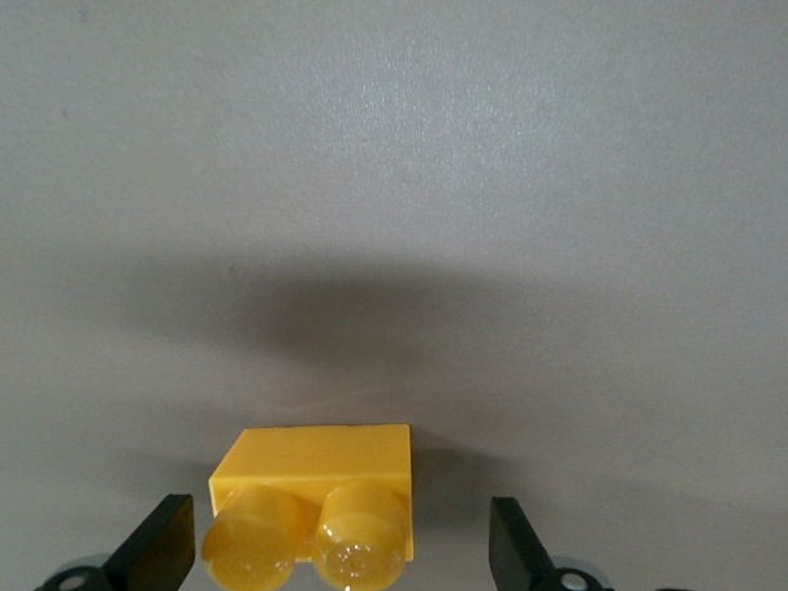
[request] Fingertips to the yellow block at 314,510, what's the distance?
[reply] 0.016 m
